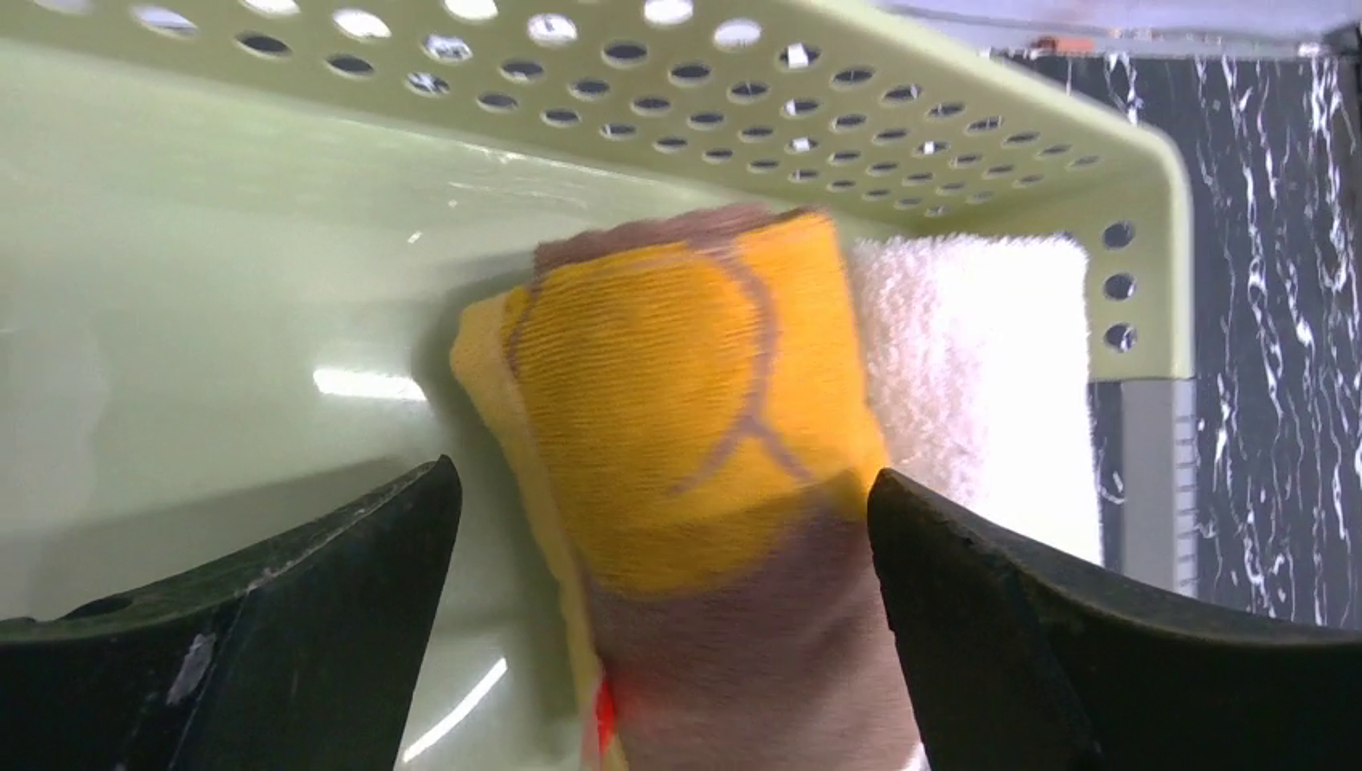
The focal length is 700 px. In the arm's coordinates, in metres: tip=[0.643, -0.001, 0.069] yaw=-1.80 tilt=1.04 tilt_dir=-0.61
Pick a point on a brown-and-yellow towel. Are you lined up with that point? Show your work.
Brown-and-yellow towel: pixel (659, 376)
Spot straight below the gripper: (659, 479)
Offset right in the picture ~ -0.016 m
Offset up in the picture ~ 0.020 m
Picture right, in the arm's axes = (cos(yaw), sin(yaw)) = (cos(-1.80), sin(-1.80)) = (-0.227, -0.974)
Picture up, in the arm's axes = (-sin(yaw), cos(yaw)) = (0.974, -0.227)
Move = offset right * picture right + offset up * picture up = -0.016 * (-0.227, -0.974) + 0.020 * (0.974, -0.227) = (0.023, 0.011) m
Target = tip + move = (0.643, -0.001) + (0.023, 0.011) = (0.666, 0.010) m
Length of the move = sqrt(0.023**2 + 0.011**2) = 0.025 m
Lined up (within 0.02 m)? 0.025 >= 0.02, so no
